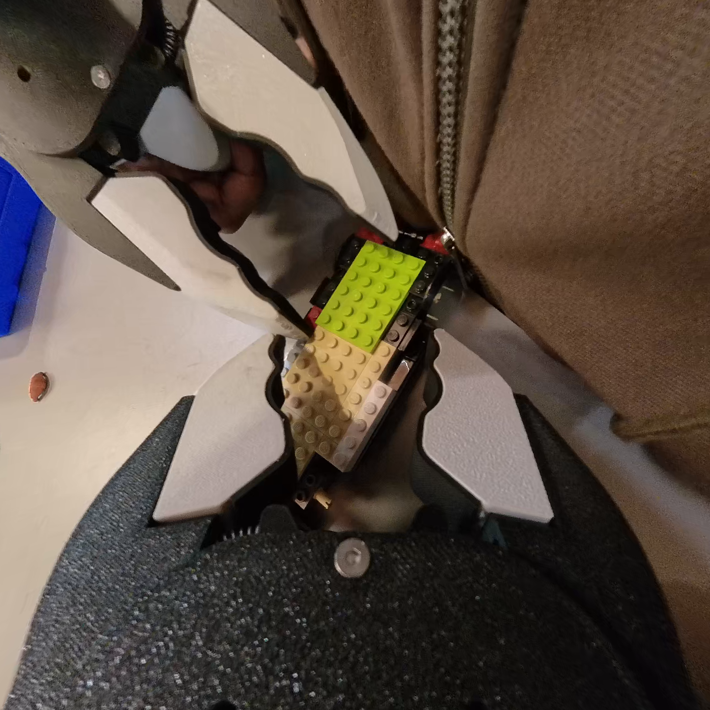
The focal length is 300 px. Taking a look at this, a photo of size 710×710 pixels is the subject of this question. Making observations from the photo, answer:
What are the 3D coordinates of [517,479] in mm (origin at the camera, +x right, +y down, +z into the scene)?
(36, 27, 66)

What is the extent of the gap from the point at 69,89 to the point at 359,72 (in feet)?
0.302

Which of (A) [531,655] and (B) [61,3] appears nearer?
(A) [531,655]

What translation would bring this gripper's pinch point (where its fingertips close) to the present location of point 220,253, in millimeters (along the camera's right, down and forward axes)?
(-52, -30, -26)

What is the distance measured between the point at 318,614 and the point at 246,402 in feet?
0.183

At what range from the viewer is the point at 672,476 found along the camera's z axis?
0.111 m

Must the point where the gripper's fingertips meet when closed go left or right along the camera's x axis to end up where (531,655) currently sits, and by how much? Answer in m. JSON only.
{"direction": "right", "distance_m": 0.024}

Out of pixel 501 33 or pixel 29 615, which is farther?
pixel 29 615

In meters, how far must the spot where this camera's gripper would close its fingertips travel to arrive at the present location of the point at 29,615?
0.250

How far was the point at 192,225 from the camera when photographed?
113mm

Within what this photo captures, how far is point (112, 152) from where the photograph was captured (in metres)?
0.104

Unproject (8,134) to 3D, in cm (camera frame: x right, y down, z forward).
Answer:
(-11.4, -7.2, 9.8)

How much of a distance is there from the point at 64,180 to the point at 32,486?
206mm

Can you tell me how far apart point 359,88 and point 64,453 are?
0.866ft

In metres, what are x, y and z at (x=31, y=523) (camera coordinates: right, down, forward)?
(-0.205, 0.107, 0.189)

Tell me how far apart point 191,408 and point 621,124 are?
4.21 inches

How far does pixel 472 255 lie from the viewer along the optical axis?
101mm

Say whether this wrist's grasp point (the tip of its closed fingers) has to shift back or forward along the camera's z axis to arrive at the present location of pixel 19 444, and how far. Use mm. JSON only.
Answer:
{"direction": "forward", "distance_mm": 66}

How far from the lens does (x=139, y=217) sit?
0.111 m

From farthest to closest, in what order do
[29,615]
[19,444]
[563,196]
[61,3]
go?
[19,444]
[29,615]
[61,3]
[563,196]

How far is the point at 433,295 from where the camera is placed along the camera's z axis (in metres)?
0.132

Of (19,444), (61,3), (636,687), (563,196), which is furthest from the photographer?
(19,444)

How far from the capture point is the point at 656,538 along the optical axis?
0.108 meters

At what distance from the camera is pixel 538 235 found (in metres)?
0.070

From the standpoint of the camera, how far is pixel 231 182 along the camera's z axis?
0.155 meters

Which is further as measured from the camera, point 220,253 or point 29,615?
point 29,615

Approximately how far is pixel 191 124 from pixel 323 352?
0.108 meters
